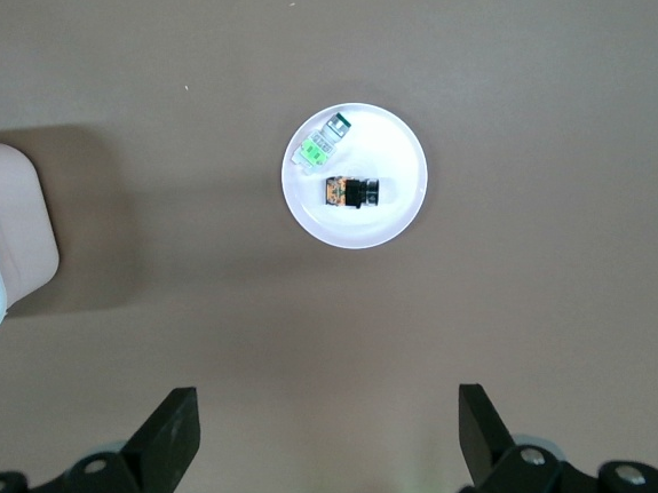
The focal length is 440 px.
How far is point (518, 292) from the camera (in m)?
0.61
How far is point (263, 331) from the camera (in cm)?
63.2
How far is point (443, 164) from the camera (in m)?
0.57
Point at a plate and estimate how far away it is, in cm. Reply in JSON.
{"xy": [381, 150], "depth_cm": 56.4}
